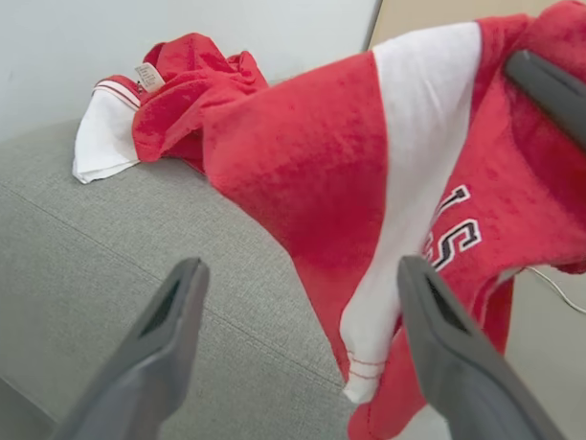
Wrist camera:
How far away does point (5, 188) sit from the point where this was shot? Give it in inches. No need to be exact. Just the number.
18
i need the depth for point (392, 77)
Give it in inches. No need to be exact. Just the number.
7
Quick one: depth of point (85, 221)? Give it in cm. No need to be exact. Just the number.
42
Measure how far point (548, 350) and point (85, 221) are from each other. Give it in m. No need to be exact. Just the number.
1.07
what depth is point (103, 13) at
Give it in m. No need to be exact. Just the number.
0.70
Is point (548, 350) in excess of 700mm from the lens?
Yes
